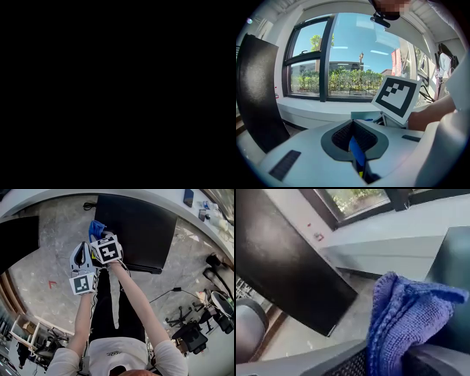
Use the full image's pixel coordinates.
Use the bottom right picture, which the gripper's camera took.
camera to the blue knitted cloth near (397, 329) distance pls
Answer in a sentence.
Relative to the camera, the blue knitted cloth near (397, 329) sits at a depth of 0.085 meters.

Would you say the dark slab near (276, 259) or the spot at (401, 309) is farther from the camera? Answer in a sentence.
Comparing how far the dark slab near (276, 259) and the spot at (401, 309) are from the camera, the farther is the dark slab near (276, 259).

What's the camera depth reading for the spot at (294, 324)? Answer in a sentence.
The z-distance from the camera to the spot at (294, 324) is 1.568 meters.

Give an estimate of the distance between the dark slab near (276, 259) and the blue knitted cloth near (397, 329). Answer in a sentence.
The distance of the dark slab near (276, 259) from the blue knitted cloth near (397, 329) is about 0.825 meters.

